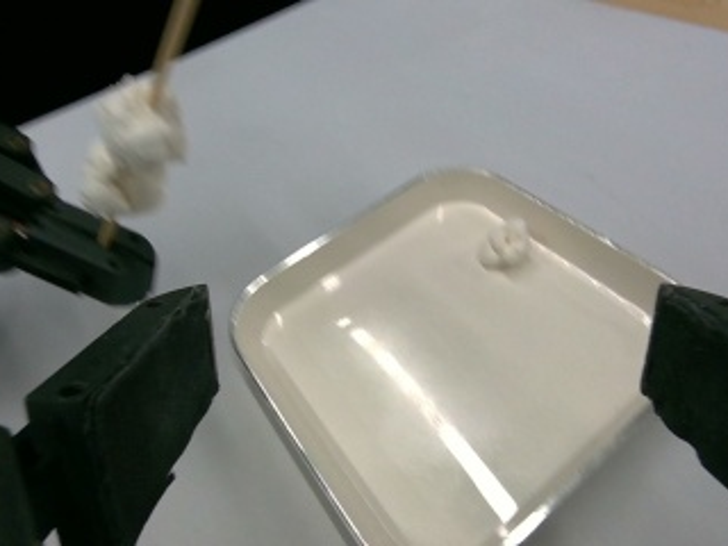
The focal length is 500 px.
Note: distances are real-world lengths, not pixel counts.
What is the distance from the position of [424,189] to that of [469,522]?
15.9cm

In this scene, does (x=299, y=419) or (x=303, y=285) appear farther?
(x=303, y=285)

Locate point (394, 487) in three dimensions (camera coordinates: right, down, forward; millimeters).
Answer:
(11, 76, 174)

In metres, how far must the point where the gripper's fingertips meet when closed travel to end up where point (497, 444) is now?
0.09

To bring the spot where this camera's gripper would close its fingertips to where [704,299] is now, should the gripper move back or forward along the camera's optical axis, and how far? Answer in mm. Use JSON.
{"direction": "back", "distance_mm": 31}

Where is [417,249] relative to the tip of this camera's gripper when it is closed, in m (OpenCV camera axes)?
(0.014, -0.018, 0.135)

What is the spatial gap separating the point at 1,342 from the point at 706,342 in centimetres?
31.4

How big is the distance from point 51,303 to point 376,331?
190 mm

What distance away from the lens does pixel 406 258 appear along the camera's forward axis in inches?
9.64

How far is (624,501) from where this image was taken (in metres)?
0.16

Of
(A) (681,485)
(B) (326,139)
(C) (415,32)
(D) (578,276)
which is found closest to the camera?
(A) (681,485)

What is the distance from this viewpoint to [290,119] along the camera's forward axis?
359mm

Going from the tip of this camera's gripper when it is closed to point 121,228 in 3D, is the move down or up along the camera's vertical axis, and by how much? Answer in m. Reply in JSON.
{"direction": "up", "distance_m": 0.022}

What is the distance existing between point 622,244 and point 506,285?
0.194 feet

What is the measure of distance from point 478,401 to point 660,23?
321 mm

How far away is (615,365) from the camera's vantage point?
0.18m

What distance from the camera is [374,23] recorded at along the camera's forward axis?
1.440ft

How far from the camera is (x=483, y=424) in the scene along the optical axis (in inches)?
7.15

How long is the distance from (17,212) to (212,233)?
0.12m

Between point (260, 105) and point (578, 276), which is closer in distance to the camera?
point (578, 276)

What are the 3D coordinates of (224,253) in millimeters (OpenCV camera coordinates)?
(-77, -11, 278)

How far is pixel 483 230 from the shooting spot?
0.802ft

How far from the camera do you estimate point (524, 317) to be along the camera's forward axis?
0.21 m

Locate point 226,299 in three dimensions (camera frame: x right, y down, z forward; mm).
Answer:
(-70, 13, 255)

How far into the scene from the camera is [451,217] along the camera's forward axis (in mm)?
256

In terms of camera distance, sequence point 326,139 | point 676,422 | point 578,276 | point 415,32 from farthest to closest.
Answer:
point 415,32 > point 326,139 > point 578,276 > point 676,422

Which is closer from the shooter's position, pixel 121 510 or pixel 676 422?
pixel 121 510
